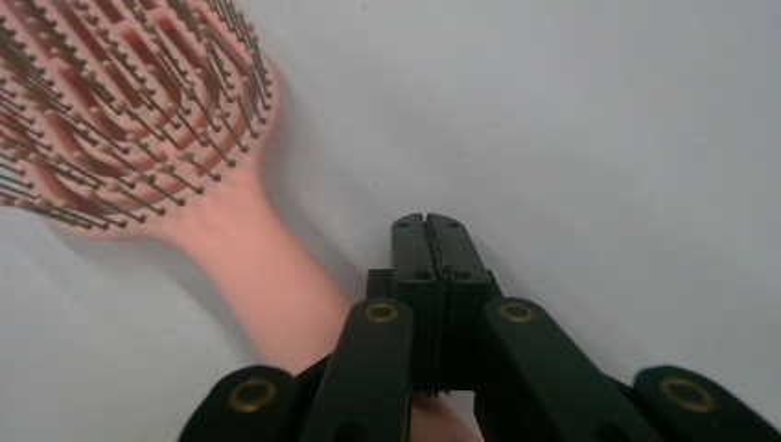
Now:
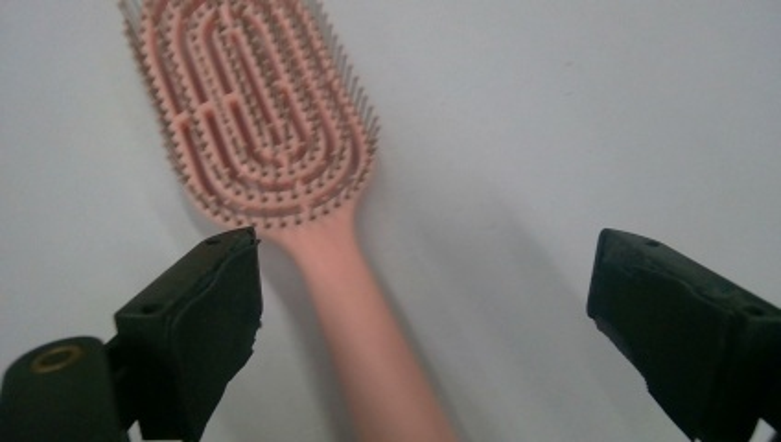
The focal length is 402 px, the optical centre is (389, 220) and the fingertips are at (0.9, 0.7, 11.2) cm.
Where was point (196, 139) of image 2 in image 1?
[27, 130]
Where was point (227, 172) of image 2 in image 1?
[78, 161]
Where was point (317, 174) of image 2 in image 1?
[198, 131]
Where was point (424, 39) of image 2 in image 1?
out of view
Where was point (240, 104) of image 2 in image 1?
[72, 67]
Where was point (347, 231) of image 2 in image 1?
[250, 193]
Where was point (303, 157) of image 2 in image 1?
[174, 115]
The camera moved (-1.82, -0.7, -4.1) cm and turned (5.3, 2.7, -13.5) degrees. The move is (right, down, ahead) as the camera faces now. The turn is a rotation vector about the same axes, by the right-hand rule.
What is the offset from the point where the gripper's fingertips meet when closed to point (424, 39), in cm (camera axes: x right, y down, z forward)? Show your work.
Match in image 1: out of view, so can't triangulate
Depth: about 19.1 cm
Right of the camera = (x - centre x) * depth / focal length = (424 - 389) * 19.1 / 402 = 1.7 cm
Down from the camera = (y - centre y) * depth / focal length = (39 - 220) * 19.1 / 402 = -8.6 cm
From the fingertips = (right, down, depth) - fingertips = (1.7, -8.6, 19.1) - (0.9, 0.7, 11.2) = (0.8, -9.3, 7.9) cm
Between the fingers? no
